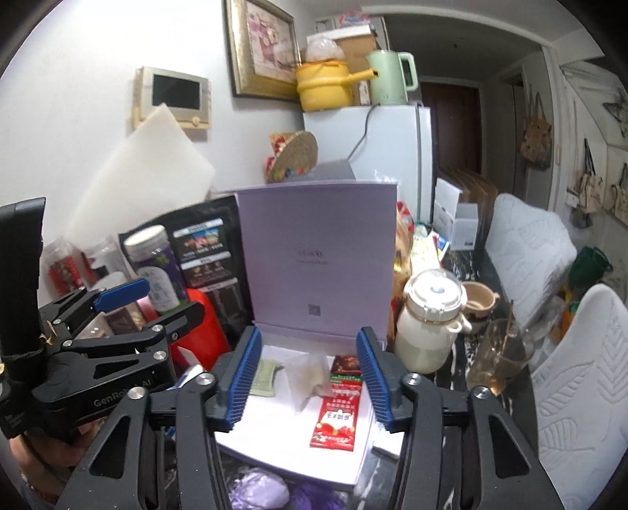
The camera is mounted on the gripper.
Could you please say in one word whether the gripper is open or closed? Open
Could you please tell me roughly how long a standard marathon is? About 42.2 kilometres
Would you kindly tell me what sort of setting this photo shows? It shows a cluttered dining table inside a home.
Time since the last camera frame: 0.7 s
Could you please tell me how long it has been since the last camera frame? 0.7 seconds
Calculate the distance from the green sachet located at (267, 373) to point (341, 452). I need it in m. 0.17 m
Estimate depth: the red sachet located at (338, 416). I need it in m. 0.29 m
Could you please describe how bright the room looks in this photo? The room is fairly well lit, though the hallway at the back is darker.
